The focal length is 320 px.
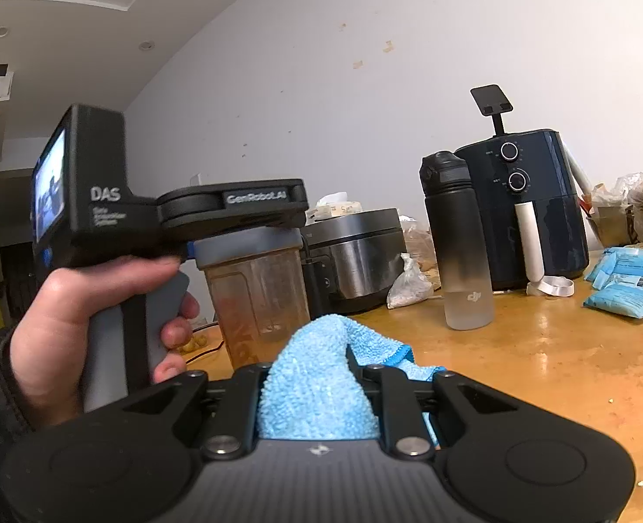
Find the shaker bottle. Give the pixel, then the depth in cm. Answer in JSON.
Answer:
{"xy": [257, 296], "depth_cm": 24.9}

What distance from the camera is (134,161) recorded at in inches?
81.71

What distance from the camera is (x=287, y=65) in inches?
49.15

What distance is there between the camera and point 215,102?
4.967 ft

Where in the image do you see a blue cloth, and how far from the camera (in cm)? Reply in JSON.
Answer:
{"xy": [319, 392], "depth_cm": 8.1}

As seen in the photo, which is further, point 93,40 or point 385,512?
point 93,40

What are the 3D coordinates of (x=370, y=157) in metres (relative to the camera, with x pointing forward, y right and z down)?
(1.125, 0.178, -0.377)

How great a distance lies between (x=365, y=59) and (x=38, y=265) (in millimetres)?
1250

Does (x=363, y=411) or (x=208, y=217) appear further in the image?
(x=208, y=217)

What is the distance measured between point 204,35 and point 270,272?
1.968 meters

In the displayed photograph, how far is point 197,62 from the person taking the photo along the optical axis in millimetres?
1561

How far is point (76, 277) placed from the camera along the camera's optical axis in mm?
116

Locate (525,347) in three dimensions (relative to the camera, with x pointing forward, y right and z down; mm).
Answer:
(299, 227, 93)

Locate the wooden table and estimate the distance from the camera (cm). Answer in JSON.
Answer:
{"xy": [558, 362], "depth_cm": 24.0}

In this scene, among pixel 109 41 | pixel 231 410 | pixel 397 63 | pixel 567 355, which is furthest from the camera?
pixel 109 41

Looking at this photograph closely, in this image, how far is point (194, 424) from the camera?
7.0cm

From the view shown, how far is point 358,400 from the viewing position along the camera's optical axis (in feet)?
0.261

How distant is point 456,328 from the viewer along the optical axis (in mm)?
424

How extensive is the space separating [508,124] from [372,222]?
631 millimetres

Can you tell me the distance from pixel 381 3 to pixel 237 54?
0.792m
